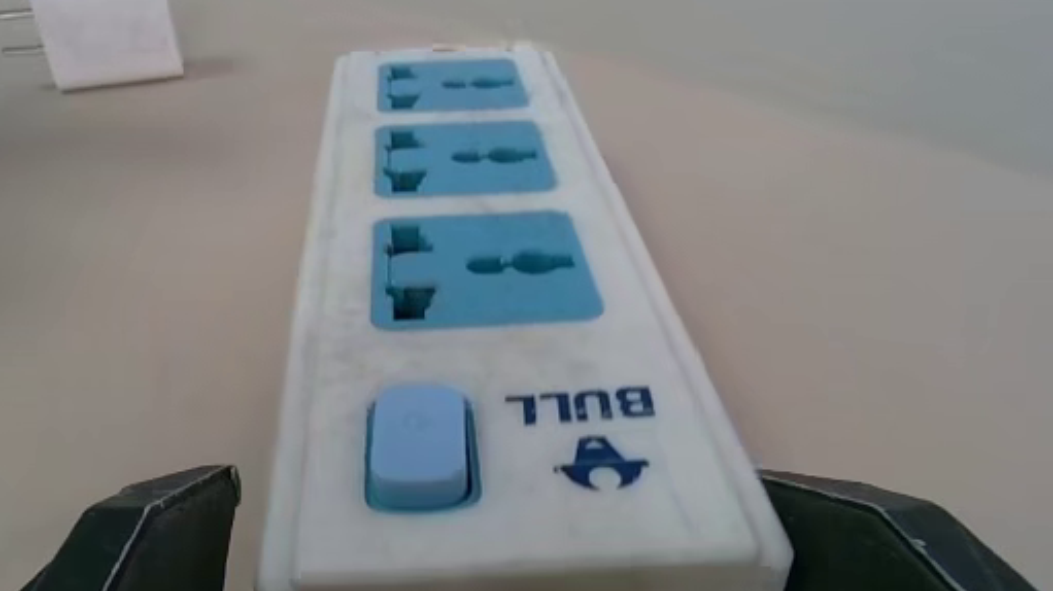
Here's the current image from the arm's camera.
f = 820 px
Query: Does nudging the white charger on its left side, as the camera sees it, move it closer or farther, relative to the power strip?
Result: closer
Query: Pushing the white charger rightward: does that bring it nearer the image centre?
Result: yes
Query: Towing the white charger and the power strip away from the lens together, is the white charger the trailing one?
Result: no
Query: When sorting by increasing size, is it an error if the blue switch comes earlier than the power strip?
Result: no
Query: In 'the white charger is ___ the camera than the power strip', which phrase, farther from or closer to, would make the sentence wrong?
Result: closer to
Query: Turn the image a quarter turn counterclockwise. Which of the power strip or the white charger would then be further right?
Result: the power strip
